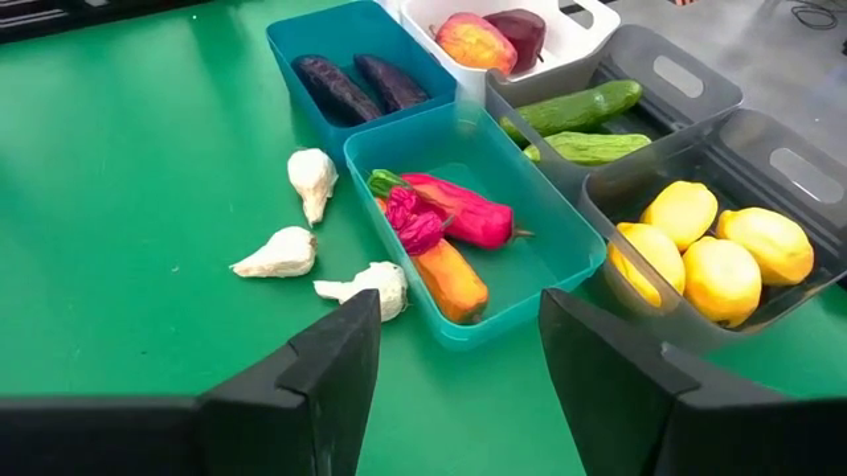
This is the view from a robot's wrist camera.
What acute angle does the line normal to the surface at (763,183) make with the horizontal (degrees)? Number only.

17

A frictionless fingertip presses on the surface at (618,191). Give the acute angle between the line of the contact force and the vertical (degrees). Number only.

83

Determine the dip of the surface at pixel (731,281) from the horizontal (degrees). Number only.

12

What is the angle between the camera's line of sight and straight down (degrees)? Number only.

36

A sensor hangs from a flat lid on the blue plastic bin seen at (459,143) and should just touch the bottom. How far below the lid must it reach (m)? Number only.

0.061

